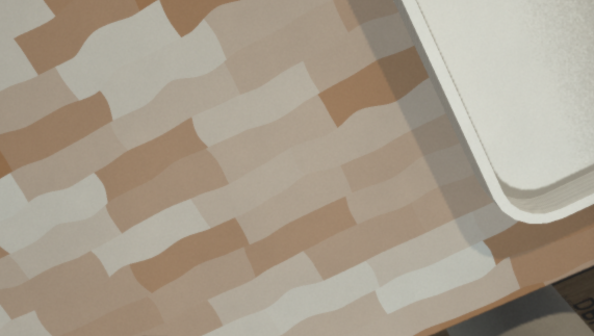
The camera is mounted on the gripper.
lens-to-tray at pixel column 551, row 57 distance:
331 mm.
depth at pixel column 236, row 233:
355 mm.
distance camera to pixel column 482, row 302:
377 mm.
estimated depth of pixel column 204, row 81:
328 mm.
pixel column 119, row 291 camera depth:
363 mm.
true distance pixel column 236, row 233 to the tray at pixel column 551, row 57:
185 mm.
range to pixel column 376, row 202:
354 mm.
